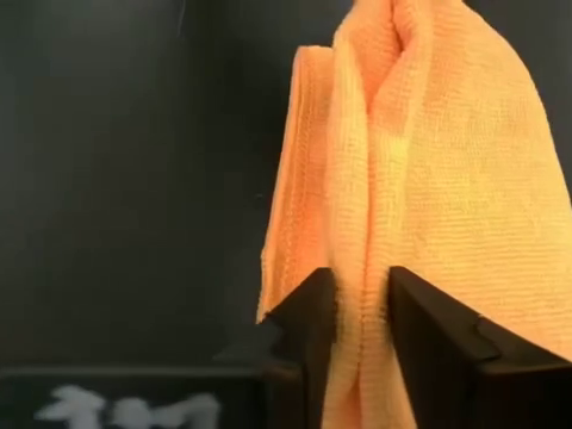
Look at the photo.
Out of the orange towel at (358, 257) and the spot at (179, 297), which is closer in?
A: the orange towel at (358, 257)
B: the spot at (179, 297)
A
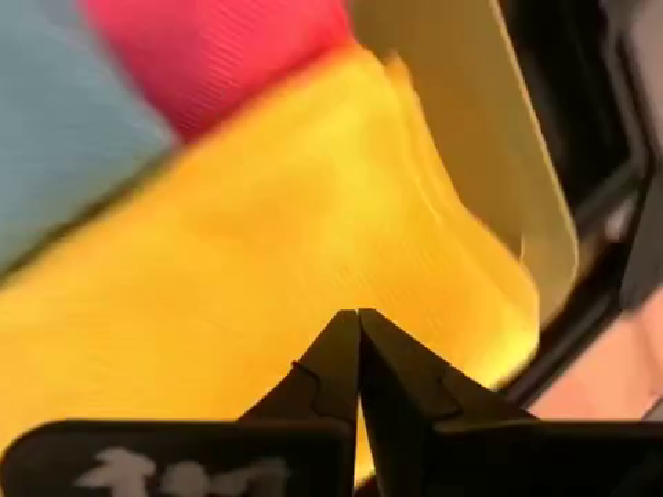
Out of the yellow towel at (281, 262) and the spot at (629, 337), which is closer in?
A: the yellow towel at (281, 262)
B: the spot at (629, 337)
A
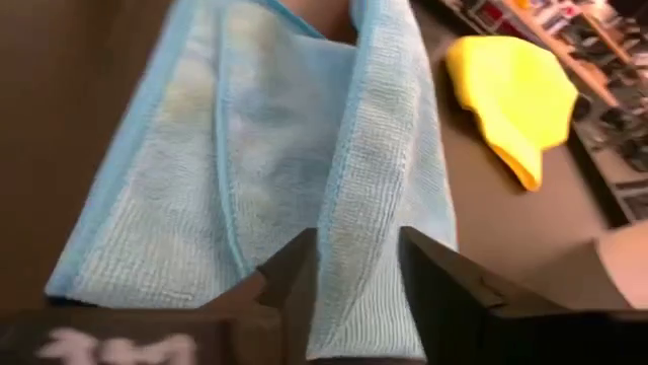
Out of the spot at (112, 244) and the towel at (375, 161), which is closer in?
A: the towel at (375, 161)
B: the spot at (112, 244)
B
